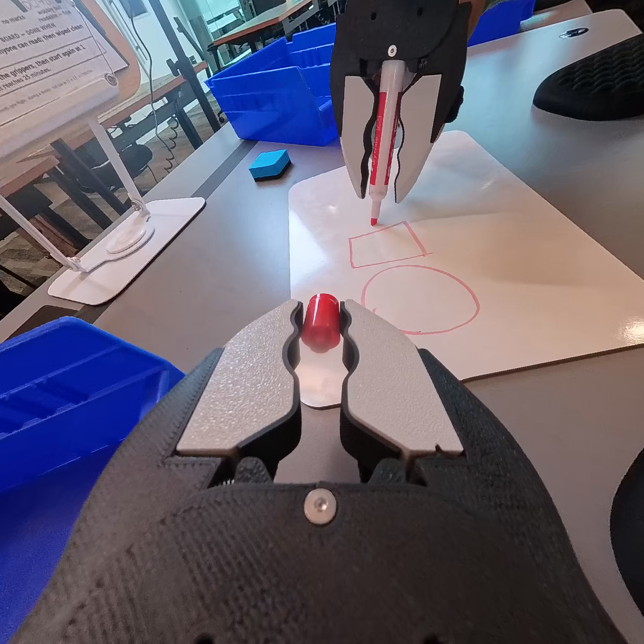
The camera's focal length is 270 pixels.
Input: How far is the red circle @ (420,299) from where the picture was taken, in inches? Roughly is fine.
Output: Around 8in.
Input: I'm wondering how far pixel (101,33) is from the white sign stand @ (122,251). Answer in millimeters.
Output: I get 251mm.
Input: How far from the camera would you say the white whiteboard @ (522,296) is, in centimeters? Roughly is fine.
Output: Estimated at 18cm.
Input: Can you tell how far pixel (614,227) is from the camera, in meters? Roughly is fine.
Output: Roughly 0.20m.
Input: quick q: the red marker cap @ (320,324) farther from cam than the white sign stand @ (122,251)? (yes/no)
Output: no
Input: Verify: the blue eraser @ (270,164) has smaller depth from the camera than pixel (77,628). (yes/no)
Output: no
